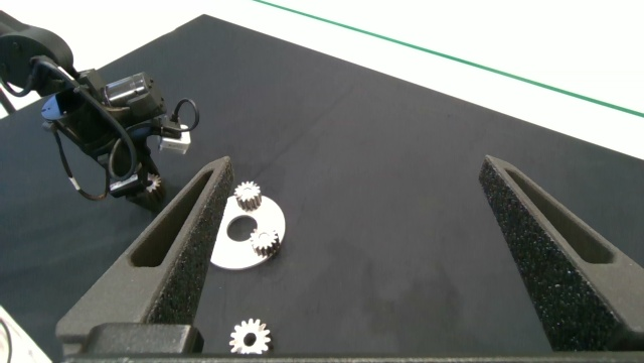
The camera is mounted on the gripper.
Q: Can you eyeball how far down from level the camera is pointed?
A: Approx. 51 degrees
